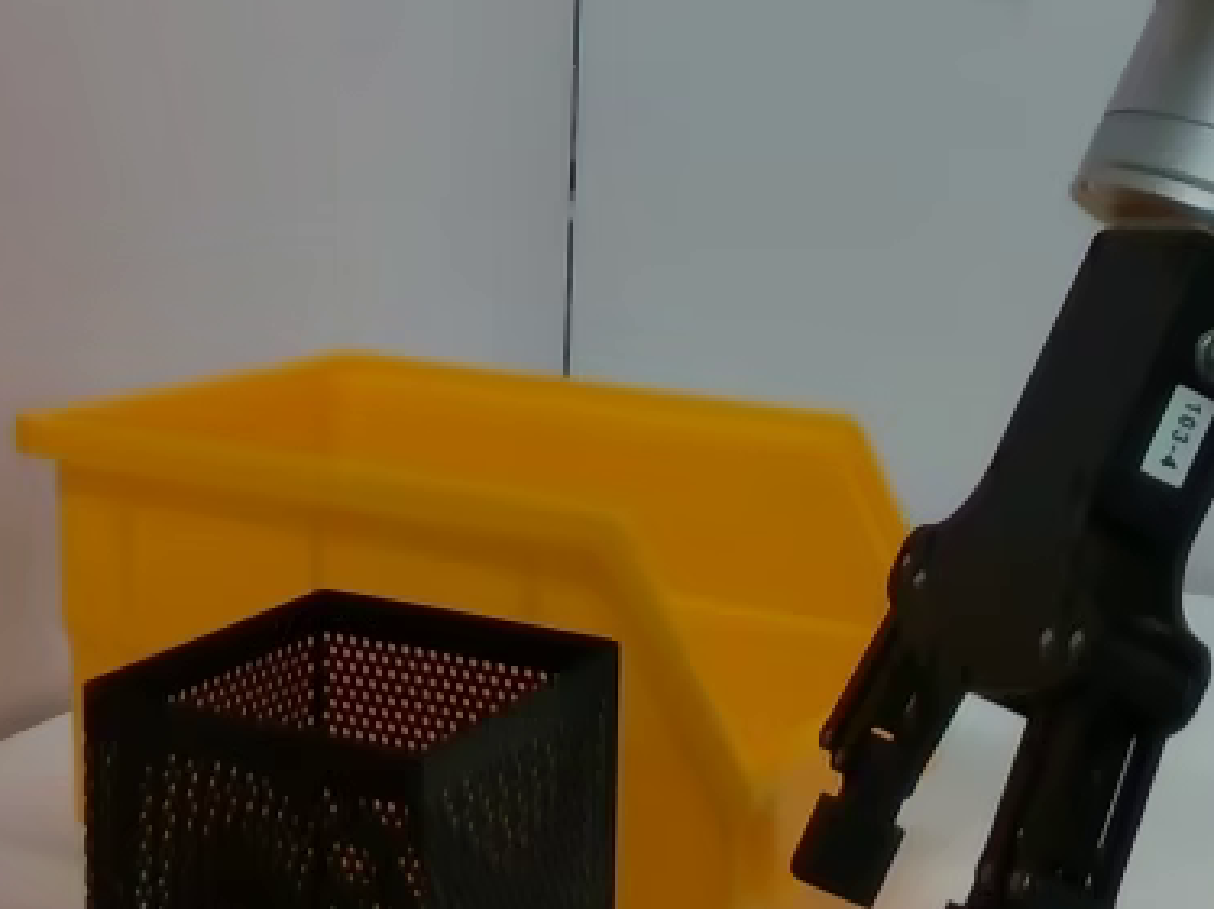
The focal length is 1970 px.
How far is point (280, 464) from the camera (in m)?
0.474
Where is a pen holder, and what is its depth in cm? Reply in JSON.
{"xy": [354, 794], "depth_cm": 31.9}
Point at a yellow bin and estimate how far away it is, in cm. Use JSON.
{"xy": [723, 535], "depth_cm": 56.2}
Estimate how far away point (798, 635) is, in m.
0.553
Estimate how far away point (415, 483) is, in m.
0.455
